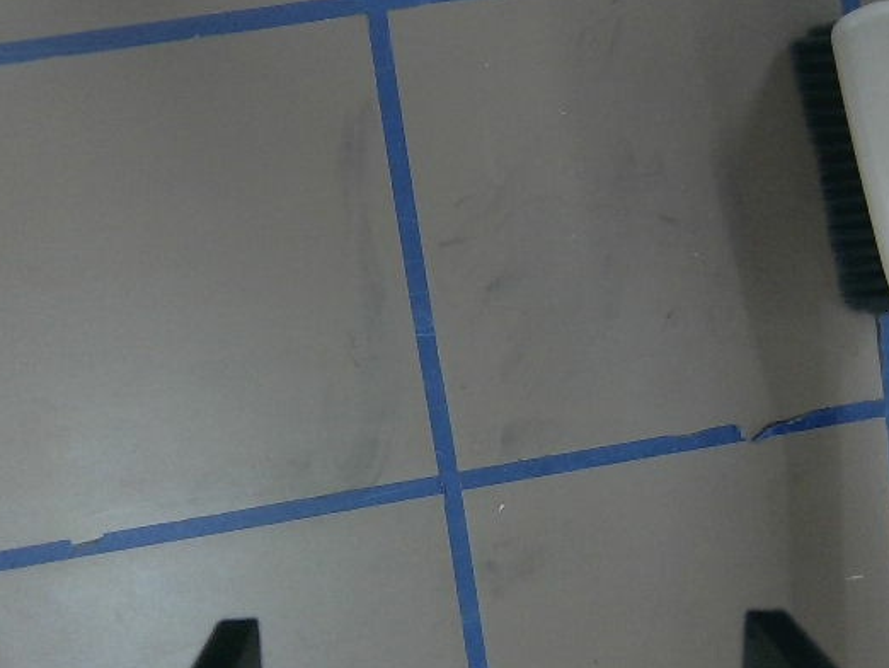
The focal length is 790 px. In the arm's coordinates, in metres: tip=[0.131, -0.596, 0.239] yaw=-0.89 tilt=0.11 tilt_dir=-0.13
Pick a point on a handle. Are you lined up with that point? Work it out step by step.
Handle: pixel (881, 57)
Spot straight below the gripper: (429, 452)
Offset right in the image ≈ 0.199 m
Offset up in the image ≈ 0.176 m
Image right, in the arm's axes = (cos(yaw), sin(yaw)) = (cos(-0.89), sin(-0.89)) = (0.629, -0.777)
Image up, in the arm's axes = (-sin(yaw), cos(yaw)) = (0.777, 0.629)
Move = offset right × image right + offset up × image up = 0.199 × (0.629, -0.777) + 0.176 × (0.777, 0.629) = (0.262, -0.044) m
Goal = tip + move = (0.131, -0.596) + (0.262, -0.044) = (0.393, -0.640) m
Length of the move = √(0.262² + (-0.044)²) = 0.266 m
Lined up (within 0.02 m)? 0.266 ≥ 0.02, so no
